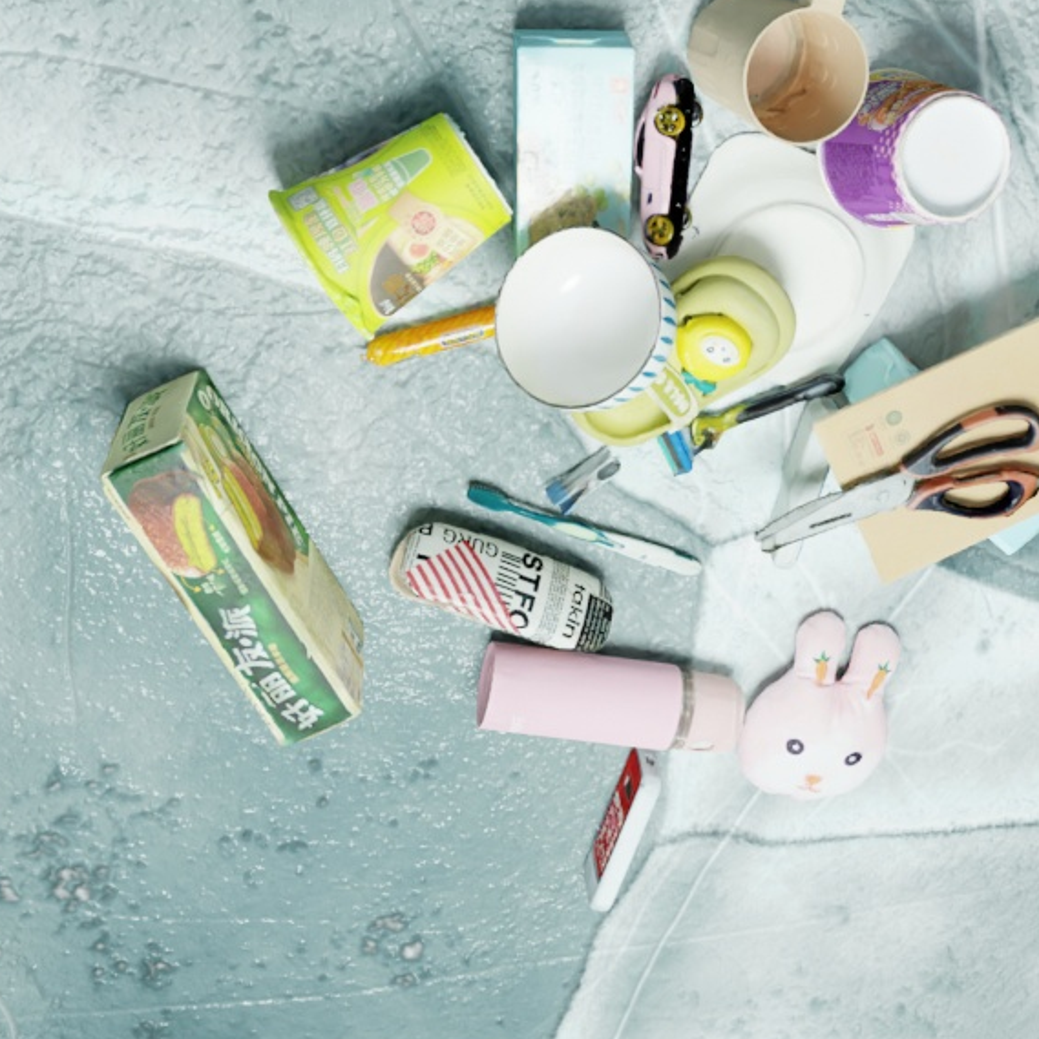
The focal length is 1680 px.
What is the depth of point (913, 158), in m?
1.046
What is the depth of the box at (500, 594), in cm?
122.0
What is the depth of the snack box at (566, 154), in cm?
109.1
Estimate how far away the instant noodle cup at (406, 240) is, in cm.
106.0
